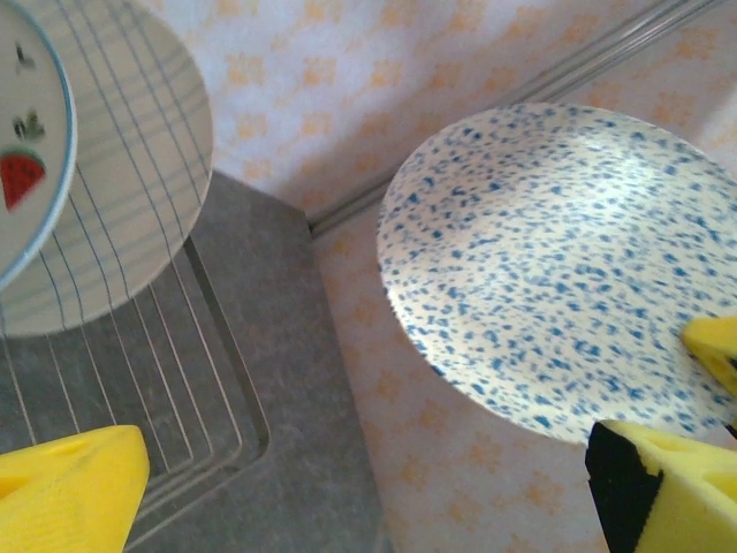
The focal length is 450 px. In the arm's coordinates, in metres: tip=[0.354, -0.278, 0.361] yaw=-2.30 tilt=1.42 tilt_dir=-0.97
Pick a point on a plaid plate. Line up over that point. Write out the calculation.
Plaid plate: at (128, 173)
Where the gripper would land: left of the picture
Offset right in the picture: about -0.037 m, after correcting for the viewing angle (in raw pixels, the point is right of the landing spot)
Offset up in the picture: about 0.230 m
Picture right, in the arm's axes = (cos(yaw), sin(yaw)) = (cos(-2.30), sin(-2.30)) = (-0.666, -0.746)
Picture up, in the arm's axes = (-sin(yaw), cos(yaw)) = (0.746, -0.666)
Move = offset right * picture right + offset up * picture up = -0.037 * (-0.666, -0.746) + 0.230 * (0.746, -0.666) = (0.196, -0.126) m
New position = tip + move = (0.354, -0.278) + (0.196, -0.126) = (0.550, -0.404) m
Length of the move = sqrt(0.196^2 + (-0.126)^2) = 0.233 m
Lined up to begin with (within 0.02 m)? 0.233 >= 0.02, so no
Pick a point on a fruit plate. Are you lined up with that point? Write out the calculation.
Fruit plate: at (23, 151)
Where the gripper would land: left of the picture
Offset right in the picture: about -0.084 m, after correcting for the viewing angle (in raw pixels, the point is right of the landing spot)
Offset up in the picture: about 0.198 m
Picture right, in the arm's axes = (cos(yaw), sin(yaw)) = (cos(-2.30), sin(-2.30)) = (-0.666, -0.746)
Picture up, in the arm's axes = (-sin(yaw), cos(yaw)) = (0.746, -0.666)
Move = offset right * picture right + offset up * picture up = -0.084 * (-0.666, -0.746) + 0.198 * (0.746, -0.666) = (0.204, -0.069) m
New position = tip + move = (0.354, -0.278) + (0.204, -0.069) = (0.558, -0.347) m
Length of the move = sqrt(0.204^2 + (-0.069)^2) = 0.215 m
Lined up (within 0.02 m)? 0.215 >= 0.02, so no
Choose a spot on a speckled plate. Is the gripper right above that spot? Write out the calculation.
Speckled plate: at (564, 265)
Where the gripper would land: left of the picture
Offset right in the picture: about 0.157 m
Offset up in the picture: about 0.177 m
Picture right, in the arm's axes = (cos(yaw), sin(yaw)) = (cos(-2.30), sin(-2.30)) = (-0.666, -0.746)
Picture up, in the arm's axes = (-sin(yaw), cos(yaw)) = (0.746, -0.666)
Move = offset right * picture right + offset up * picture up = 0.157 * (-0.666, -0.746) + 0.177 * (0.746, -0.666) = (0.027, -0.235) m
New position = tip + move = (0.354, -0.278) + (0.027, -0.235) = (0.381, -0.513) m
Length of the move = sqrt(0.027^2 + (-0.235)^2) = 0.237 m
Lined up (within 0.02 m)? 0.237 >= 0.02, so no
